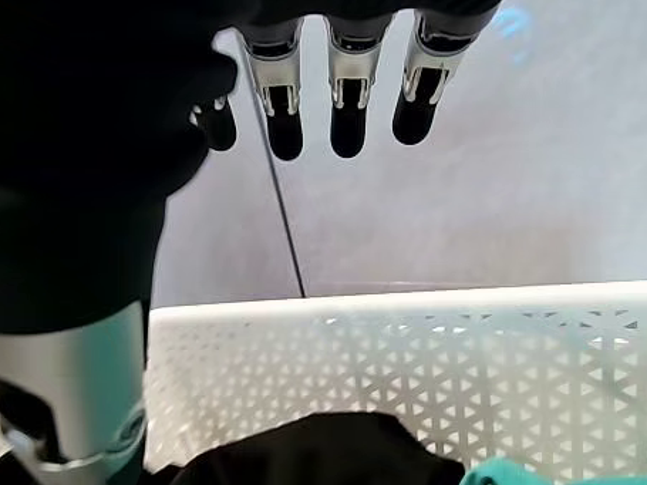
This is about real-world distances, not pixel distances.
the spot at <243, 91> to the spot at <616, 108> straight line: 15.9 inches
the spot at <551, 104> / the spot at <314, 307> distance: 12.1 inches
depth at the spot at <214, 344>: 11.6 inches
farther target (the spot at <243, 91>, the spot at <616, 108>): the spot at <243, 91>
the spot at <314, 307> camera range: 10.3 inches
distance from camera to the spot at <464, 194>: 18.7 inches
